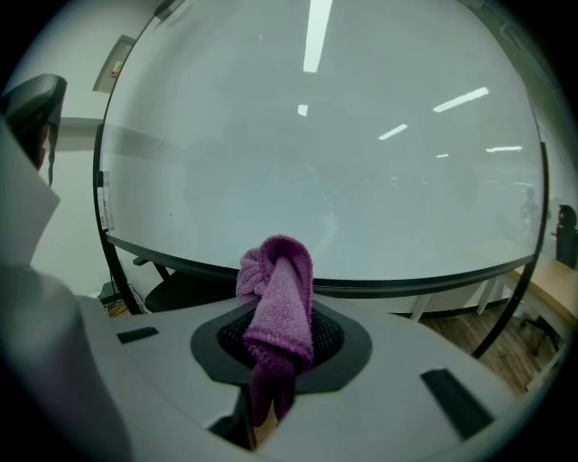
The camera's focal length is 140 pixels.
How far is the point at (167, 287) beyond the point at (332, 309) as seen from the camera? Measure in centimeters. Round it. 50 cm
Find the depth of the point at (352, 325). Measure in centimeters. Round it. 6 cm
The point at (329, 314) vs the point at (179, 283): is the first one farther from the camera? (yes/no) no
